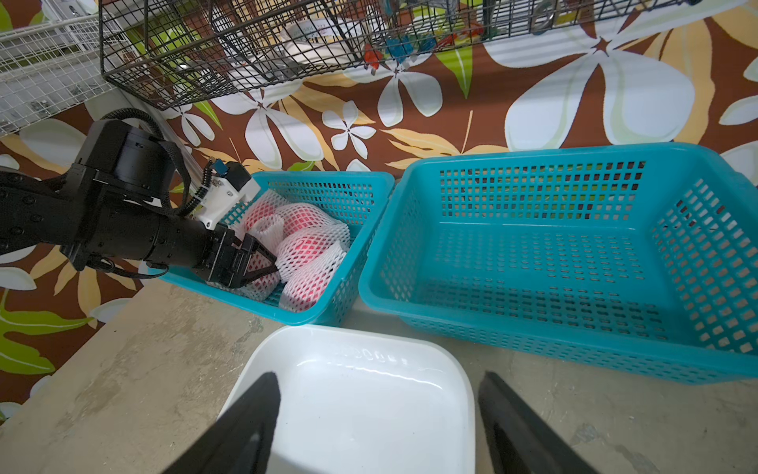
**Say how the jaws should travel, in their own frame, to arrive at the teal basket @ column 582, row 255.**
right 0.273 m, down 0.093 m and forward 0.248 m

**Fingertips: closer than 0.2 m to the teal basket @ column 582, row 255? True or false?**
false

